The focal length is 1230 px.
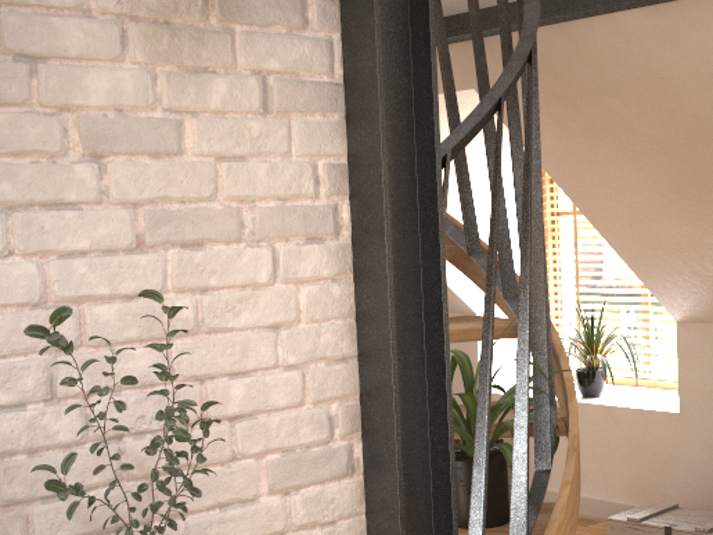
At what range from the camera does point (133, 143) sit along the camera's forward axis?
194cm

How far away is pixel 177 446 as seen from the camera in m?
1.98

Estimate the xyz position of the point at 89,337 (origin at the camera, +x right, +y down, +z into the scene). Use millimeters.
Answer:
(-399, 106, 1894)

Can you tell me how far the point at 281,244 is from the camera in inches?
83.1

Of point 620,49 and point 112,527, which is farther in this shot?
point 620,49

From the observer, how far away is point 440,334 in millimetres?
2220

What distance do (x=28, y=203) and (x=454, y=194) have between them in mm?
5357

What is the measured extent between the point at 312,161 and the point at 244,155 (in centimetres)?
14

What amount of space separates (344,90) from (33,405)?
2.51ft

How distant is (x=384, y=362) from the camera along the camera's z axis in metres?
2.15

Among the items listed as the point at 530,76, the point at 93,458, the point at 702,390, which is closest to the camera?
the point at 93,458

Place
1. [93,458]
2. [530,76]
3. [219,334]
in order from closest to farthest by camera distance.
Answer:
[93,458]
[219,334]
[530,76]

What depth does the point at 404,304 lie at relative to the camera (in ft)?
7.31

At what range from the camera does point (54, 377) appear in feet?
6.11

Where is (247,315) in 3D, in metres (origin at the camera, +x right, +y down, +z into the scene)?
(-0.18, 0.08, 2.07)

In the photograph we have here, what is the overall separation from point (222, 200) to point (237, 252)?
0.29 ft

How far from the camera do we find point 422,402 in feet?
7.40

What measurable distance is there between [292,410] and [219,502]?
0.66ft

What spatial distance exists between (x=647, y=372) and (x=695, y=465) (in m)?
0.69

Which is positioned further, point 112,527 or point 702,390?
point 702,390

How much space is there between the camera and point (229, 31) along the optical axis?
2.05m

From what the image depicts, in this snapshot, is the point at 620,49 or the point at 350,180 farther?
the point at 620,49

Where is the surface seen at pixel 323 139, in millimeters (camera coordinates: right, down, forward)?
(-56, -223, 2164)
